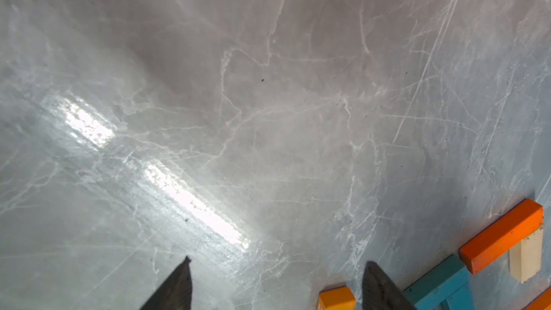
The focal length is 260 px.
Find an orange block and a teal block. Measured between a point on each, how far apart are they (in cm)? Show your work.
Orange block: at (522, 220), depth ≈ 25.3 cm
Teal block: at (448, 276), depth ≈ 25.0 cm
Difference in the image plane ≈ 9.0 cm
Depth difference = 25.3 - 25.0 = 0.3 cm
Distance = √(difference in the image plane² + depth difference²) = √(9.0² + 0.3²) = 9.0 cm
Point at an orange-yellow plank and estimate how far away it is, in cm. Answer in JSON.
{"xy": [337, 301], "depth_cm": 21.3}
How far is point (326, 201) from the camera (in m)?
0.183
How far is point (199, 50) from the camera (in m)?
0.123
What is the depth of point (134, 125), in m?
0.127
